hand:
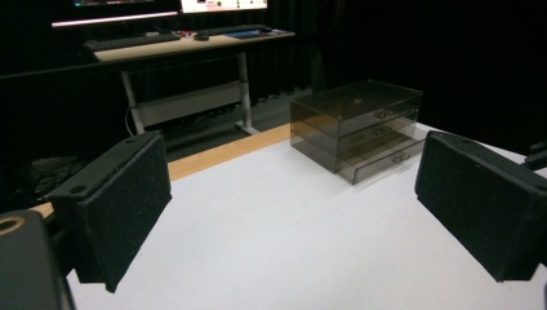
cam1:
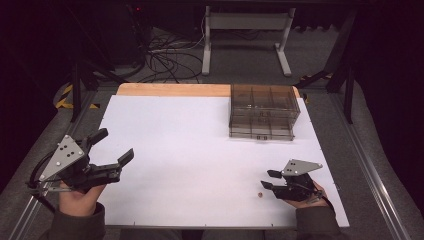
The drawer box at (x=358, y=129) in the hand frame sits 481 millimetres from the camera.
